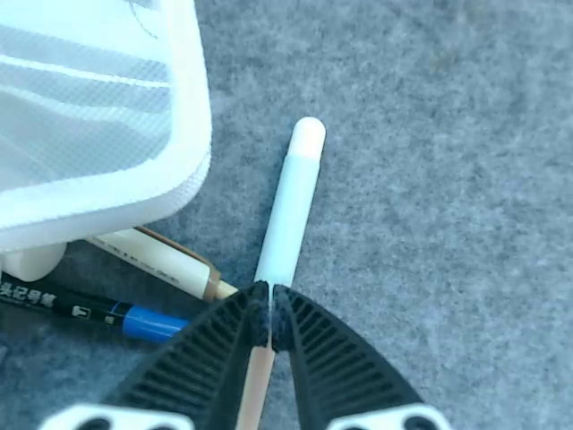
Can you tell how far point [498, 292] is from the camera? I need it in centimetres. Approx. 13.3 cm.
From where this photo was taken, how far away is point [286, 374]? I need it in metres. Approx. 0.133 m.
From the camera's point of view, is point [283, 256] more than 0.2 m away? No.
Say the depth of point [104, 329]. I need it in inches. Approx. 5.4 in.
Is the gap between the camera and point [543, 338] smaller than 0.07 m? No.
